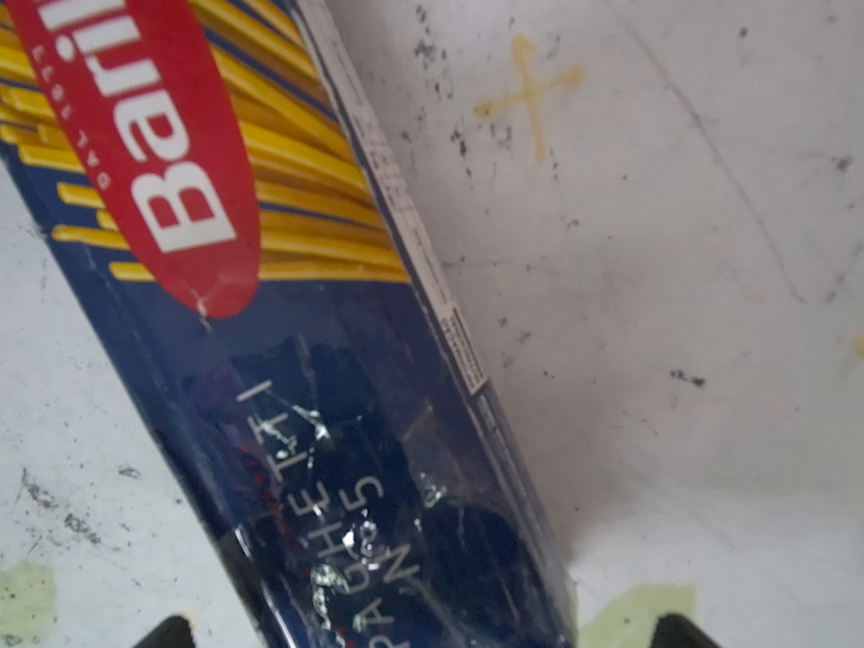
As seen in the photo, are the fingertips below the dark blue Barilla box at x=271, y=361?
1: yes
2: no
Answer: 1
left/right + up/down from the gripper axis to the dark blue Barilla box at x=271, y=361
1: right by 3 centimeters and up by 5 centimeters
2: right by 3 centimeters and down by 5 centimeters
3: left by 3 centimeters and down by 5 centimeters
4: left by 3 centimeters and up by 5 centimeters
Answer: 4
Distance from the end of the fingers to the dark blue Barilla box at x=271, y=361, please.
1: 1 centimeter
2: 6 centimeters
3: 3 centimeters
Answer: 2
